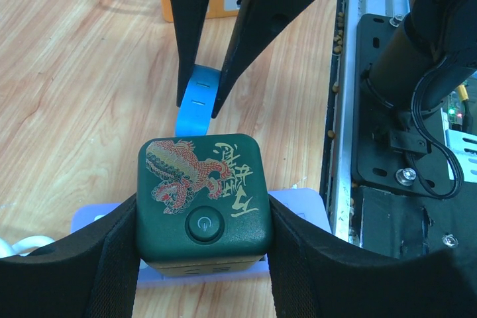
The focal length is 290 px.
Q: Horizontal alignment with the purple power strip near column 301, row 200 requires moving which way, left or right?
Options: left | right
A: right
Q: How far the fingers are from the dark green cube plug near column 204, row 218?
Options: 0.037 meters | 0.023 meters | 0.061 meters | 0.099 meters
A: 0.037 meters
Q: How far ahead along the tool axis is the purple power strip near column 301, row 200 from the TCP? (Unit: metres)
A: 0.018 meters
